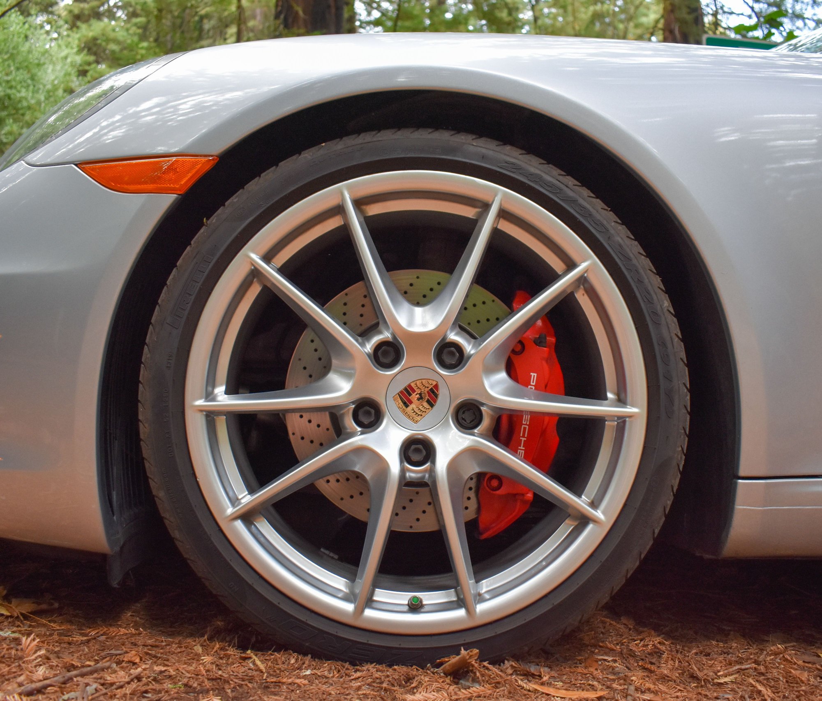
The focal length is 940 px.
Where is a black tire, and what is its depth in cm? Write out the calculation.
Pixel: (193, 302)
Opposite edges: (139, 413), (686, 380)
Size in pixels = √((686 − 139)² + (413 − 380)²) = 548 px
Physical size ≈ 65.6 cm
Depth = focal length × physical size / size in pixels = 940 × 65.6 / 548 = 112.5 cm
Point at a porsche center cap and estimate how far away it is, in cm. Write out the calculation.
Pixel: (417, 398)
Opposite edges: (388, 407), (447, 390)
Size in pixels = √((447 − 388)² + (407 − 390)²) = 61 px
Physical size ≈ 7.4 cm
Depth = focal length × physical size / size in pixels = 940 × 7.4 / 61 = 114.0 cm
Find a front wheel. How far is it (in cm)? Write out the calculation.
Pixel: (412, 401)
Opposite edges: (140, 409), (683, 389)
Size in pixels = √((683 − 140)² + (409 − 389)²) = 543 px
Physical size ≈ 65.3 cm
Depth = focal length × physical size / size in pixels = 940 × 65.3 / 543 = 113.0 cm
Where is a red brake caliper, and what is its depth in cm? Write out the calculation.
Pixel: (523, 426)
Opposite edges: (494, 535), (546, 320)
Size in pixels = √((546 − 494)² + (535 − 320)²) = 221 px
Physical size ≈ 28.7 cm
Depth = focal length × physical size / size in pixels = 940 × 28.7 / 221 = 122.1 cm
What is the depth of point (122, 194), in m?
1.094
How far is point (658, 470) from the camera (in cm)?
112.8
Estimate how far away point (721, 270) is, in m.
1.101
